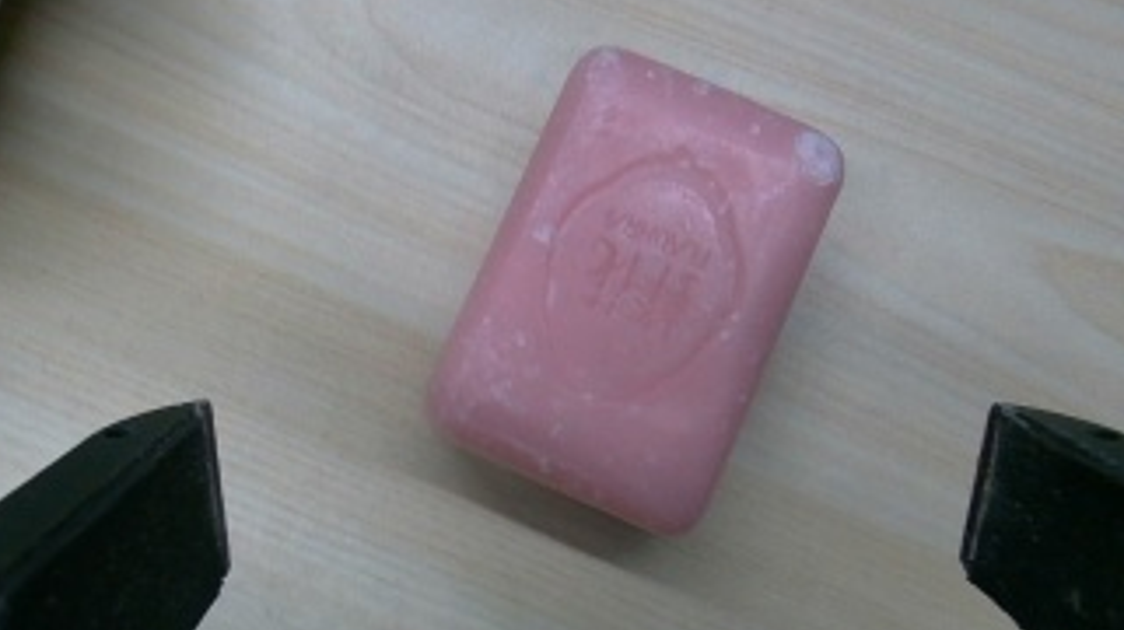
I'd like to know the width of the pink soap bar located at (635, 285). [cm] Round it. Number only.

5

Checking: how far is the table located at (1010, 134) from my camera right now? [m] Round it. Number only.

0.16

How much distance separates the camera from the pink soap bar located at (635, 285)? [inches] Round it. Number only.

5

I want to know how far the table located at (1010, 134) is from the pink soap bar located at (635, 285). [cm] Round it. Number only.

10

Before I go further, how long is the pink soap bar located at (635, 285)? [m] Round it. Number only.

0.07

